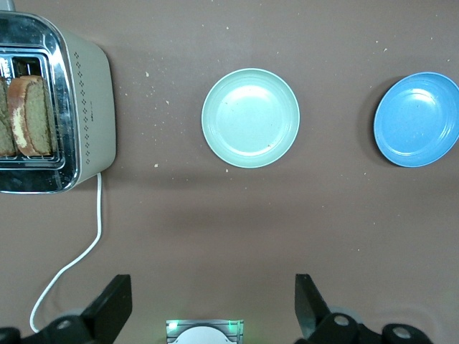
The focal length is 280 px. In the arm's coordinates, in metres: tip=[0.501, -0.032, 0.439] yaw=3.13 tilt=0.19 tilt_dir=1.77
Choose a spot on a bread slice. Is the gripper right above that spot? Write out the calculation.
Bread slice: at (27, 104)
Going straight down, the gripper lands at: (218, 150)
Gap right in the picture ≈ -0.234 m
Gap up in the picture ≈ 0.103 m
Picture right, in the arm's axes = (cos(yaw), sin(yaw)) = (cos(3.13), sin(3.13)) = (-1.000, 0.012)
Picture up, in the arm's axes = (-sin(yaw), cos(yaw)) = (-0.012, -1.000)
Move = gap right × picture right + gap up × picture up = -0.234 × (-1.000, 0.012) + 0.103 × (-0.012, -1.000) = (0.233, -0.106) m
Target = tip + move = (0.501, -0.032) + (0.233, -0.106) = (0.734, -0.138) m
Length of the move = √(0.233² + (-0.106)²) = 0.256 m
Lined up (within 0.02 m)? 0.256 ≥ 0.02, so no
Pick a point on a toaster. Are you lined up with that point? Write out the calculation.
Toaster: at (74, 68)
Going straight down, the gripper lands at: (218, 150)
Gap right in the picture ≈ -0.201 m
Gap up in the picture ≈ 0.151 m
Picture right, in the arm's axes = (cos(yaw), sin(yaw)) = (cos(3.13), sin(3.13)) = (-1.000, 0.012)
Picture up, in the arm's axes = (-sin(yaw), cos(yaw)) = (-0.012, -1.000)
Move = gap right × picture right + gap up × picture up = -0.201 × (-1.000, 0.012) + 0.151 × (-0.012, -1.000) = (0.199, -0.153) m
Target = tip + move = (0.501, -0.032) + (0.199, -0.153) = (0.700, -0.185) m
Length of the move = √(0.199² + (-0.153)²) = 0.251 m
Lined up (within 0.02 m)? 0.251 ≥ 0.02, so no
